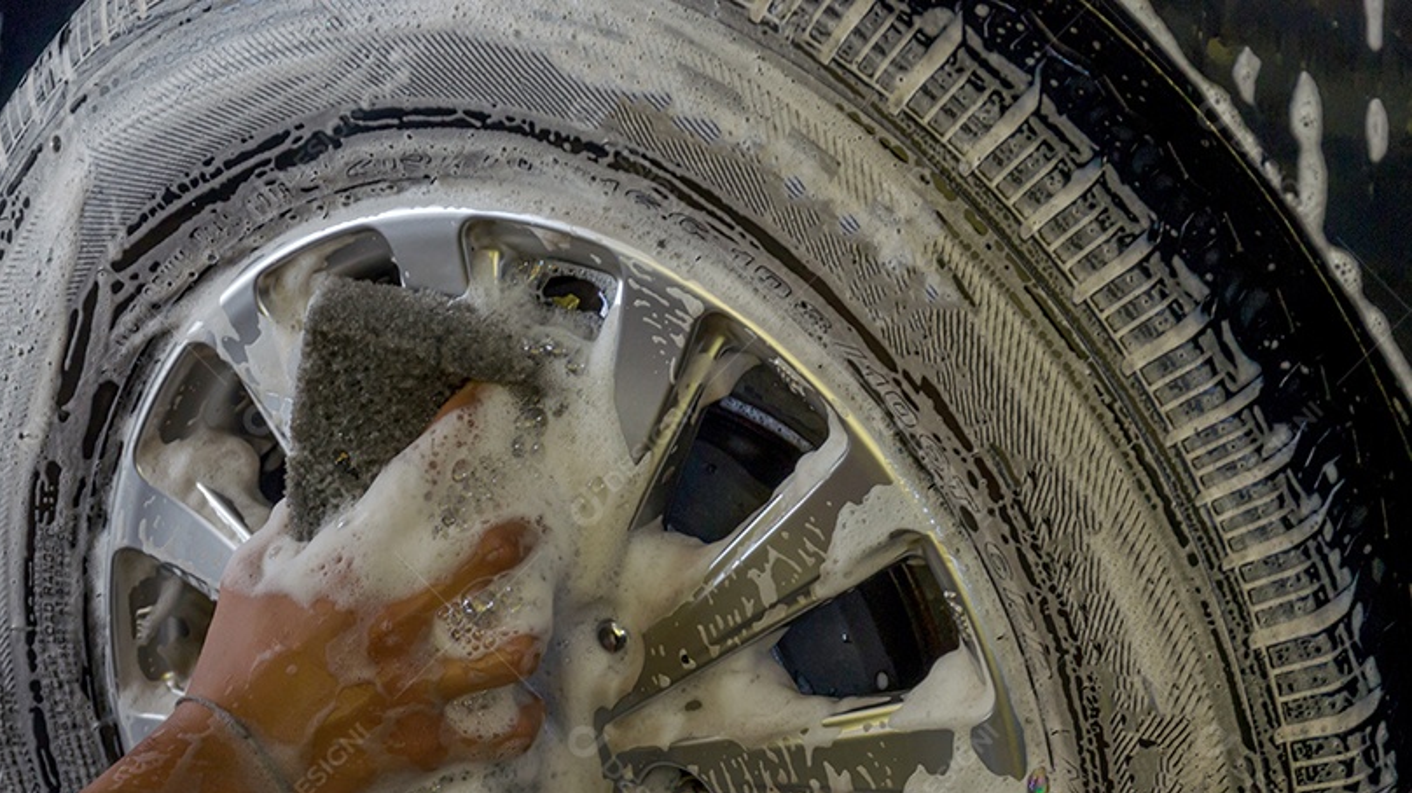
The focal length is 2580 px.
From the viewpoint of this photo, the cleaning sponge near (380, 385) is 110.0 centimetres away.
